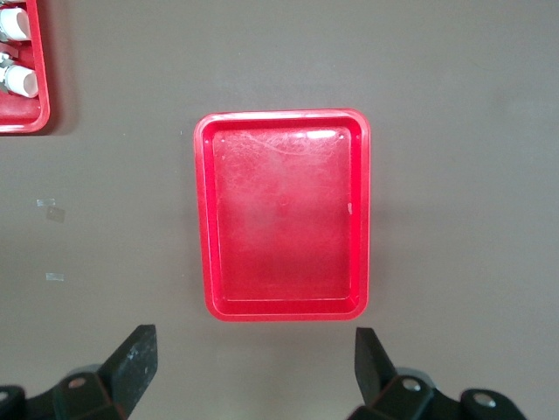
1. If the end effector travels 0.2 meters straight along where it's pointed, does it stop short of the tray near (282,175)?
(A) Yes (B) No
A
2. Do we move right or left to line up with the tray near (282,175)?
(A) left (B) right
B
